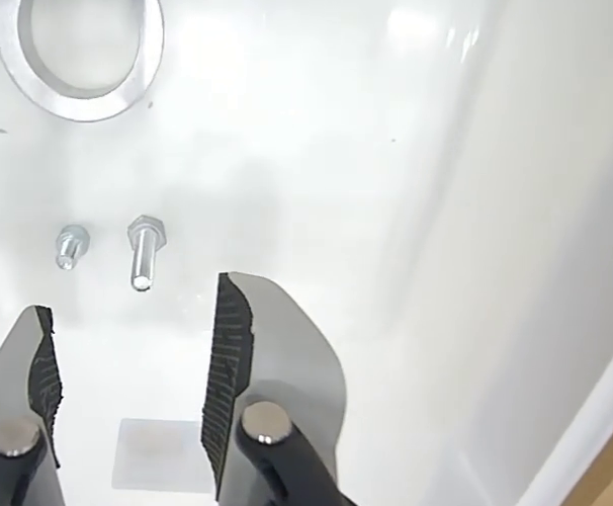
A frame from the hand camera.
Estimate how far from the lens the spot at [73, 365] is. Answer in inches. about 8 in
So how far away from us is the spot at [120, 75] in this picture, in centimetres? about 16 cm
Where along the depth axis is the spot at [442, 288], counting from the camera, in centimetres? about 23 cm
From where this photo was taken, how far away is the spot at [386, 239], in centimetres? about 21 cm
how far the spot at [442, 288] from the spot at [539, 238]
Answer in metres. about 0.04 m
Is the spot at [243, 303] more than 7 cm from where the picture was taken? yes
